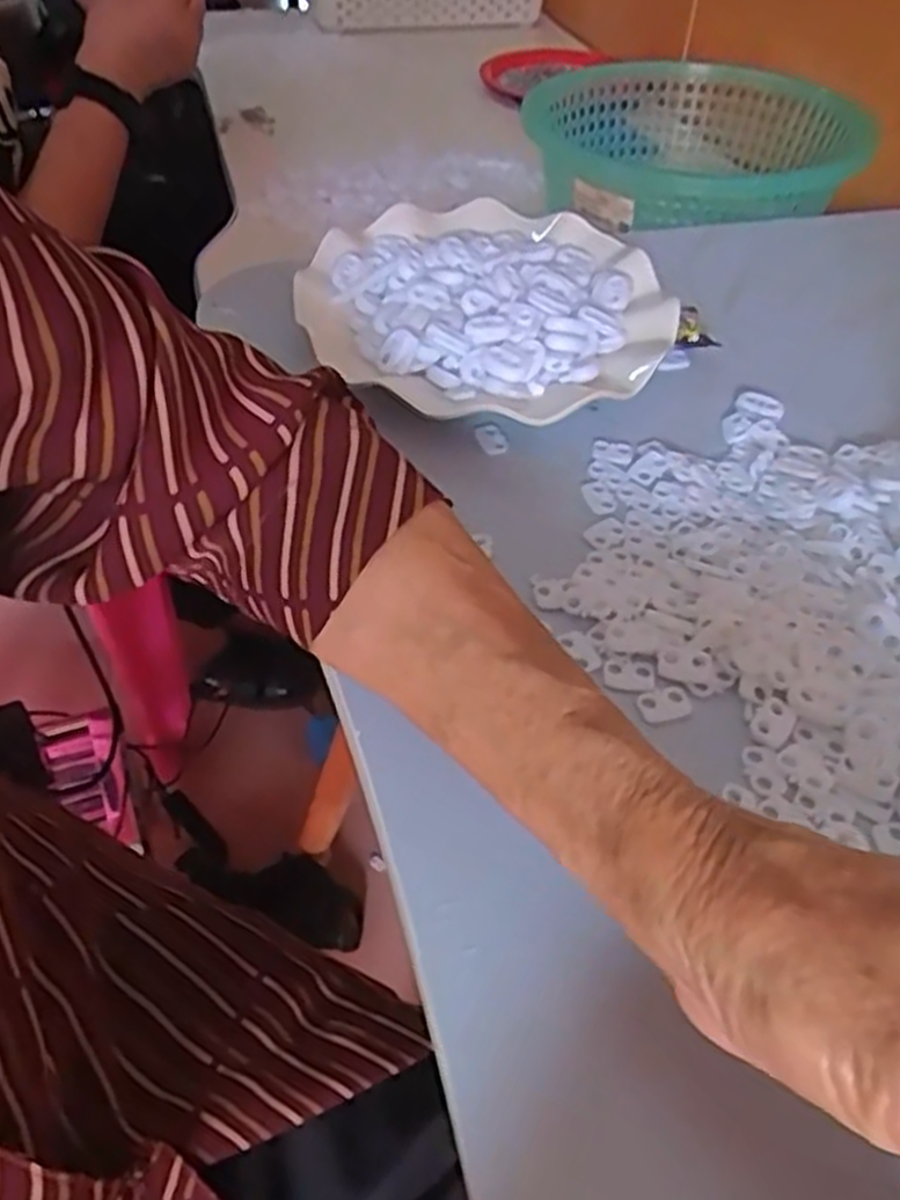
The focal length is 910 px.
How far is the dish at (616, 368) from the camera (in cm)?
45.6
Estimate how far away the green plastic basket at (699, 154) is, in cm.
65.9
